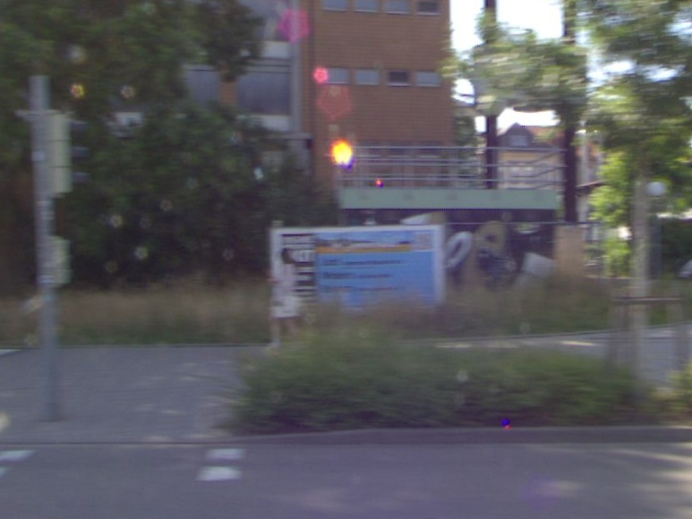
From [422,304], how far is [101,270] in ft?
53.0

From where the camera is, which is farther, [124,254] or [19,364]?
[124,254]

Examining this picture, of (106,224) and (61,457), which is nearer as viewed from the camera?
(61,457)

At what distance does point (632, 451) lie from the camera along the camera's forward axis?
731cm

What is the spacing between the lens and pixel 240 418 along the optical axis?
8609 millimetres

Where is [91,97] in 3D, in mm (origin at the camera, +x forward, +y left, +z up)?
(18424, 5056, 3125)

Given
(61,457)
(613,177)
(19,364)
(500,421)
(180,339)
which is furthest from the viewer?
(613,177)

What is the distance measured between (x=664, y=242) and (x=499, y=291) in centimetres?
2838

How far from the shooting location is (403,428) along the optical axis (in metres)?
8.09

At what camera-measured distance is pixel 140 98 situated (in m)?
20.5

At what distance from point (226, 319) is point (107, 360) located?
2965 mm

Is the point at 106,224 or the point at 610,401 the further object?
the point at 106,224

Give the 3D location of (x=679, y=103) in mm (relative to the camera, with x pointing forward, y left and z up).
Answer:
(7672, -2985, 1351)

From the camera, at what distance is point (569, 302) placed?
1679 cm

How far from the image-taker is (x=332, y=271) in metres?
17.9

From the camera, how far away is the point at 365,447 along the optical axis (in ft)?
25.8

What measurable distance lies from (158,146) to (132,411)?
10.4 meters

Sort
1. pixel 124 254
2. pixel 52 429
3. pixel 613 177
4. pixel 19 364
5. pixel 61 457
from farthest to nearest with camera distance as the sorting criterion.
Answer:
pixel 613 177, pixel 124 254, pixel 19 364, pixel 52 429, pixel 61 457

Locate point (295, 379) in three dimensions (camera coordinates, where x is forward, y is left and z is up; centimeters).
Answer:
(839, 46, -110)

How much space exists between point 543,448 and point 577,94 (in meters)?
3.29

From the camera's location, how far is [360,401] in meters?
8.25

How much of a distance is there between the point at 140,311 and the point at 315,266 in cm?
348

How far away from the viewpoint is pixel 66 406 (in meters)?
10.3
